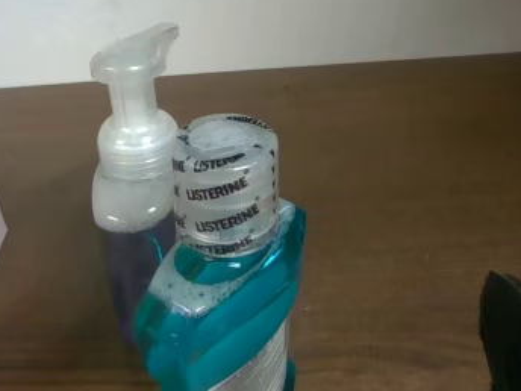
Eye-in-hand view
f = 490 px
**With the mouthwash as the destination, does the pump bottle travel closer to the camera or farther from the camera?
A. closer B. farther**
A.

**Which way along the image's horizontal axis does the pump bottle need to go to meet the mouthwash? Pick left or right.
A. left B. right**
B.

**Tell me whether the mouthwash needs to go down or up in the image to reach the pump bottle.
A. down B. up**
B.

